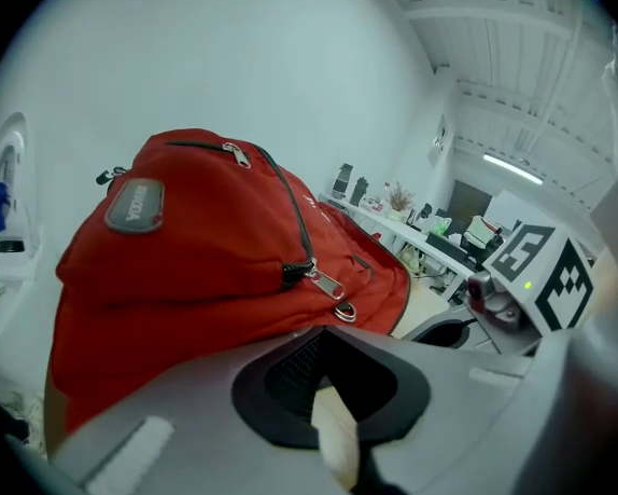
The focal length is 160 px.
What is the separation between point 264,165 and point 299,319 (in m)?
0.168

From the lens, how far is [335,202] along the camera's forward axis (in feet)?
3.477

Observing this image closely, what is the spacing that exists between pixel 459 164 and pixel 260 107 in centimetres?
477.4

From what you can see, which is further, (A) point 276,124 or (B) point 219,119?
(A) point 276,124

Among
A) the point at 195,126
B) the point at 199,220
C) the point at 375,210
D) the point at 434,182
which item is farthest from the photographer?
the point at 434,182

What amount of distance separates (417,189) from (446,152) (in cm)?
103.2

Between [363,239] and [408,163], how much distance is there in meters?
1.781

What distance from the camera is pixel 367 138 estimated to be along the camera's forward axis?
45.28 inches

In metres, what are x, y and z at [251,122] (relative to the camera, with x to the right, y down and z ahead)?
(-0.289, -0.615, 0.669)

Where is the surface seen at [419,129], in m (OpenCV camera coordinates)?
(1.232, -1.345, 1.381)

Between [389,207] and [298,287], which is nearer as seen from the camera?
[298,287]

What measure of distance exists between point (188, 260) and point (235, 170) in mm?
76

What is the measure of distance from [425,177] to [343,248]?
227.8 centimetres

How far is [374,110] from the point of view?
1022mm

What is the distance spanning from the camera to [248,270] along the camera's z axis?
8.1 centimetres

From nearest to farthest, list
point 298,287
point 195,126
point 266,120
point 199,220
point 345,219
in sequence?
point 199,220, point 298,287, point 345,219, point 195,126, point 266,120

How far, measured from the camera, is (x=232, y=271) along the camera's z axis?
0.249 ft

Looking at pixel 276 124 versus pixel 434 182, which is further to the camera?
pixel 434 182

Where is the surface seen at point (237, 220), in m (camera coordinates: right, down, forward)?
(-0.041, -0.015, 0.088)

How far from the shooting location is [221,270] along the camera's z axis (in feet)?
0.239

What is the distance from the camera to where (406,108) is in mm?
1184

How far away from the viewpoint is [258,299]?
0.088 metres

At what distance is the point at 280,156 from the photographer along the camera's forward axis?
2.816ft
